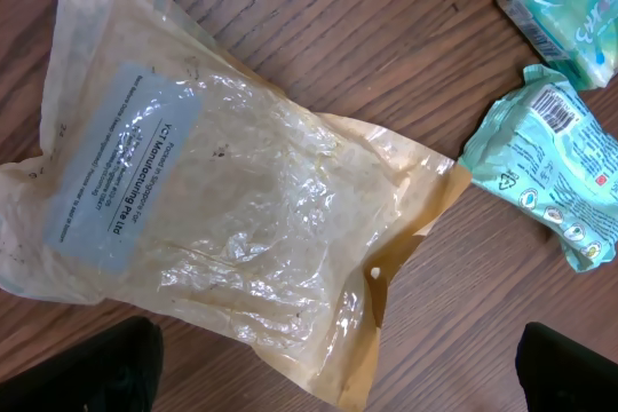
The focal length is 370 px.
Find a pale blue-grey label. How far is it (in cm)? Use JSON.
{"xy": [137, 129], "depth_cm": 14.1}
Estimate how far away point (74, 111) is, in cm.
15.0
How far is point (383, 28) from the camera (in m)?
0.19
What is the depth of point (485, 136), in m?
0.21
